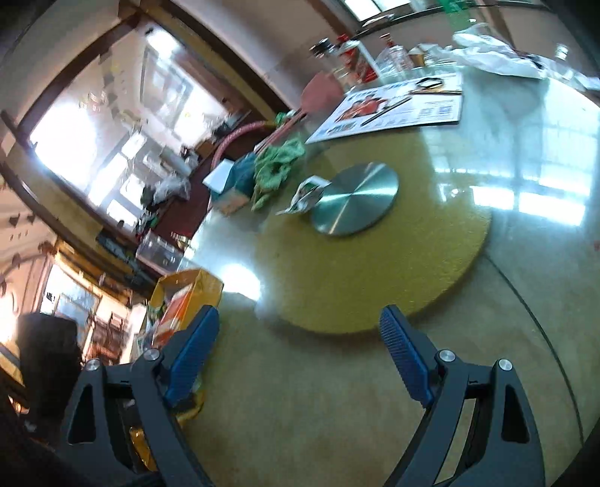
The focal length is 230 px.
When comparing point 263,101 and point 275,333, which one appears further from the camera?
point 263,101

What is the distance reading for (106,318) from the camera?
3.176 metres

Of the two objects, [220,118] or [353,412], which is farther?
[220,118]

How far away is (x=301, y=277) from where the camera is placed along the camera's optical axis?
0.839ft

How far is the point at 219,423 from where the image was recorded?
0.215m

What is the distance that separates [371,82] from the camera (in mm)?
480

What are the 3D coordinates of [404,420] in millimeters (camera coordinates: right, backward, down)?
(79, -122, 129)

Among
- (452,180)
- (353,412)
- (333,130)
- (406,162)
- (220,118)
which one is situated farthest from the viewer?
(220,118)

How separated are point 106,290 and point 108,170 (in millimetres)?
2457

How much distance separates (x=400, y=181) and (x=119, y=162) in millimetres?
4397

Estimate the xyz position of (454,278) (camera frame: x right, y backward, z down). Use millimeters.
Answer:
(120, -146, 24)

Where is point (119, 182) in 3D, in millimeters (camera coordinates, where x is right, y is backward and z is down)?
(-3093, -3018, -1128)

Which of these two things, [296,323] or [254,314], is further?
[254,314]

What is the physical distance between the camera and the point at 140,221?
1.233 metres

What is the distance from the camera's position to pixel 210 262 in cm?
43.6

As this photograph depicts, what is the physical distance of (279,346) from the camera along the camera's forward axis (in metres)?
0.239

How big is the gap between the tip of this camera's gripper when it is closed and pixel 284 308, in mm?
123

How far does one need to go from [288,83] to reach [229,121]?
625mm

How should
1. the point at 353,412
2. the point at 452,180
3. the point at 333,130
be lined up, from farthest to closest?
the point at 333,130 > the point at 452,180 > the point at 353,412

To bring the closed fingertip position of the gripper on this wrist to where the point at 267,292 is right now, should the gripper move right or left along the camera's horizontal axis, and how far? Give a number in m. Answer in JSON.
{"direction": "left", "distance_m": 0.039}

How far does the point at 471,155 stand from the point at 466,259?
5.13 inches

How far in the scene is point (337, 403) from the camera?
164 millimetres

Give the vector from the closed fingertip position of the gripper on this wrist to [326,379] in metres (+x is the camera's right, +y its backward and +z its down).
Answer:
(0.025, -0.056, 0.084)

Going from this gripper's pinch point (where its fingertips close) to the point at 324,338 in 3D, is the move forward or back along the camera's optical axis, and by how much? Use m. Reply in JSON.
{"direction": "forward", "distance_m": 0.082}

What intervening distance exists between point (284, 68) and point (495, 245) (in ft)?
6.292

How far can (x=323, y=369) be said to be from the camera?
0.630 ft

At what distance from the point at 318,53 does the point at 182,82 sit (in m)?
2.702
